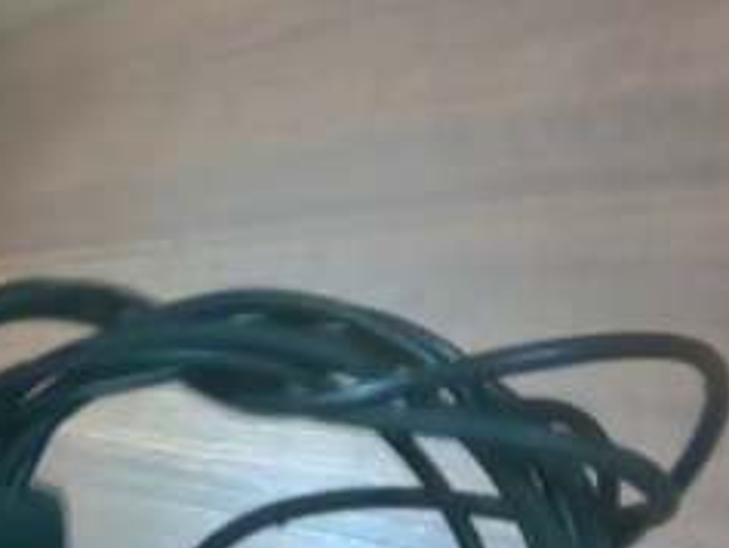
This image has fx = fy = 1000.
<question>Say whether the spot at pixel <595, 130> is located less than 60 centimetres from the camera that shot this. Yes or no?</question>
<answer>Yes</answer>
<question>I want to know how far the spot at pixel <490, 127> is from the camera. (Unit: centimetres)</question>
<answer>Approximately 49.9 centimetres</answer>
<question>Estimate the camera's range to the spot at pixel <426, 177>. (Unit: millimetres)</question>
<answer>Approximately 501 millimetres</answer>
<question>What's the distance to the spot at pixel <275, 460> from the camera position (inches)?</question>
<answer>Approximately 17.6 inches</answer>
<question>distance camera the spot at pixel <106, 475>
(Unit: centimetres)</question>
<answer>Approximately 48.9 centimetres</answer>
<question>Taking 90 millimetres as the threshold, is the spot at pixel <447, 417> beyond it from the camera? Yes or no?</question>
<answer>Yes</answer>
